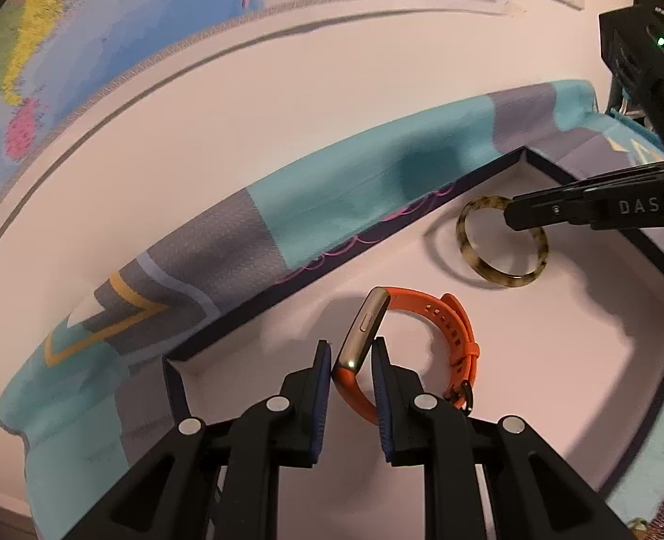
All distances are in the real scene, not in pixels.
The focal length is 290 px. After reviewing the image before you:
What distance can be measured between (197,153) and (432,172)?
0.194m

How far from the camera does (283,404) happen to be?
3.00 inches

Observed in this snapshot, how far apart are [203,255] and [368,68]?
18.0 centimetres

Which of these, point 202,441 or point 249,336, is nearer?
point 202,441

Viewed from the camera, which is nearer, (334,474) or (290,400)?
(290,400)

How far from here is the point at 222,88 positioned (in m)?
0.144

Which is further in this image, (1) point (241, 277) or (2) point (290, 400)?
(1) point (241, 277)

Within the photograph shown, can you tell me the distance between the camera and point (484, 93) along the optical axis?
9.23 inches

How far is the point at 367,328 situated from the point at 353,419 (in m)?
0.048

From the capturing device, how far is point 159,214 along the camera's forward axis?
0.569ft

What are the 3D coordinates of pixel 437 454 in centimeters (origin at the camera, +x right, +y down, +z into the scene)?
(2.4, 4.3, 5.4)

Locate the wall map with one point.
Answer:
(63, 63)

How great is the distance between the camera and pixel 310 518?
99 millimetres

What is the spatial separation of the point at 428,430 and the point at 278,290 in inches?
4.25

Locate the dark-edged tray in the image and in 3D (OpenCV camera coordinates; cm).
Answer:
(446, 190), at (7.3, -5.1, 17.0)

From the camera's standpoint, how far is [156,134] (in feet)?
0.462

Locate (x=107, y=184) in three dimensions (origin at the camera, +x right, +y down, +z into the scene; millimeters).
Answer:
(-146, -55, 140)

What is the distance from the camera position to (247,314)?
0.151m

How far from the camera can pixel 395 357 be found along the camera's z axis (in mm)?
141
